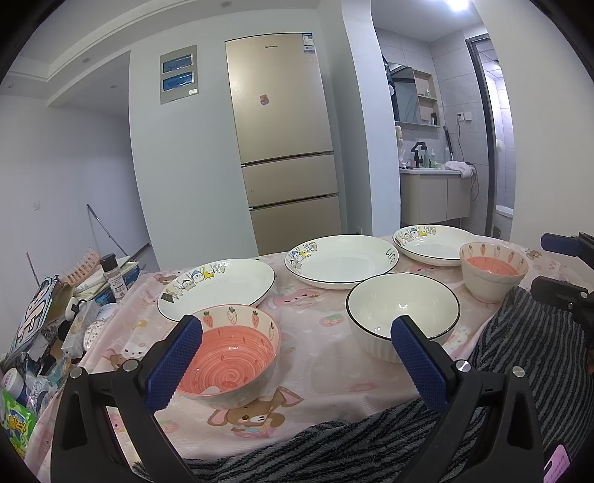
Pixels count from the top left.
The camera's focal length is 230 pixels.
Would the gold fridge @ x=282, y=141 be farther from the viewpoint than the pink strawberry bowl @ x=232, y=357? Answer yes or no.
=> Yes.
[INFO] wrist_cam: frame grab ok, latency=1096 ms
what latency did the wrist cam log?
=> 1096 ms
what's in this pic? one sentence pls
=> Bowls and plates are laid out on a table with a pink cartoon tablecloth, with gripper fingers in the foreground and a fridge behind.
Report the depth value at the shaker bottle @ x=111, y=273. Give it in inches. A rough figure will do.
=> 14 inches.
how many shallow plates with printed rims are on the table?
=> Three plates
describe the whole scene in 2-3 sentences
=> A table with a pink cartoon-print cloth holds several bowls and shallow patterned plates, with black and blue gripper fingers reaching in from the bottom. A gold fridge stands behind it, and a washbasin area with a mirror is visible to the right. Assorted clutter is piled on the left, and dark striped fabric lies along the near edge of the table.
